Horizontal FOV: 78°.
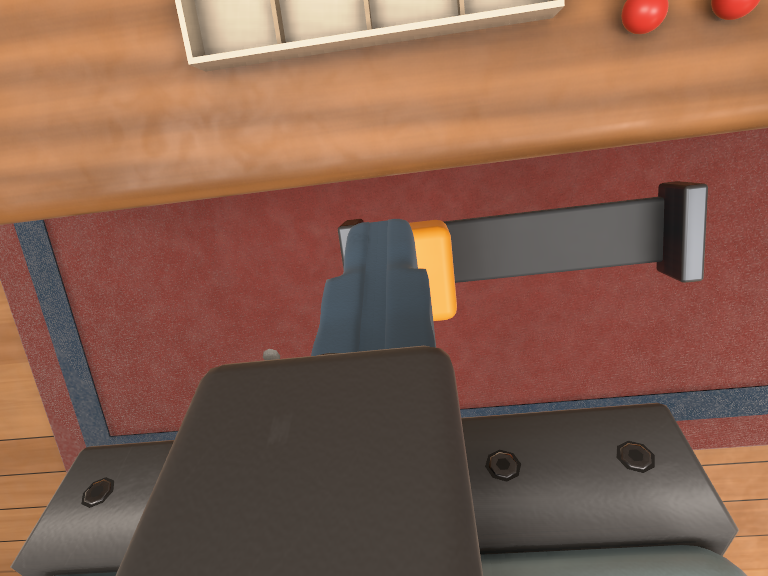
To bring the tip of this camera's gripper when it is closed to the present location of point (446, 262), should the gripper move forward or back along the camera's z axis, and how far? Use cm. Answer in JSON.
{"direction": "forward", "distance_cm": 14.7}

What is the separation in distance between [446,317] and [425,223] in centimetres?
6.6

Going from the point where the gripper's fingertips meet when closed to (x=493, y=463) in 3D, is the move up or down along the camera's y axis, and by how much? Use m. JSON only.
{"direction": "down", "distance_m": 0.035}

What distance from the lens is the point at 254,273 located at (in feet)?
3.937

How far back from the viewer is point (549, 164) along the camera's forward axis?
3.554ft

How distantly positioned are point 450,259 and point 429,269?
0.050 feet

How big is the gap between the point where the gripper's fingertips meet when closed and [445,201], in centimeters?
99.3

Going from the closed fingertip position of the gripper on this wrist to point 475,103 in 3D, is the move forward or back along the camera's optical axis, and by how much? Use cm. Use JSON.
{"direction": "forward", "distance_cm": 19.7}

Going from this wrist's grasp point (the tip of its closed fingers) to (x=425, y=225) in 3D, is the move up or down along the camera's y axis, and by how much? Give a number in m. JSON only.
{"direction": "up", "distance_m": 0.031}

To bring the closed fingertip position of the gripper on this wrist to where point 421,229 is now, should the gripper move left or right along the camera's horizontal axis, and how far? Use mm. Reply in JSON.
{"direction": "right", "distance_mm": 24}

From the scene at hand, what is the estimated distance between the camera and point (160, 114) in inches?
14.65

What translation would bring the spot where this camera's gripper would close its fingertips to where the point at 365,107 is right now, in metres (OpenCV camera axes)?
(-0.015, -0.128, 0.203)

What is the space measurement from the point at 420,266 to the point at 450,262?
20mm

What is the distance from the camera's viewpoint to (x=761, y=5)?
32.6 centimetres

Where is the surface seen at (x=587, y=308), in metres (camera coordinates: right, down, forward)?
(0.504, 0.051, 1.166)

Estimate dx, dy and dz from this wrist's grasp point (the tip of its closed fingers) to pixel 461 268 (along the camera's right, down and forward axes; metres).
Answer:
(0.062, -0.005, 0.219)

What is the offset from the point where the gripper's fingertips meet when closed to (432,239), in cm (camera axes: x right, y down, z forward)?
(3.1, -2.1, 14.3)

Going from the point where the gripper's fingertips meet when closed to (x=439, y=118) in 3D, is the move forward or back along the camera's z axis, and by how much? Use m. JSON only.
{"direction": "forward", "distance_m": 0.201}

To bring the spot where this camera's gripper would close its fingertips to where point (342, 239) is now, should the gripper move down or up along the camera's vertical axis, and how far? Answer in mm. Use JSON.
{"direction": "up", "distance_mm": 25}

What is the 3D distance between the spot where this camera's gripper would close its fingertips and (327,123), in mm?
243
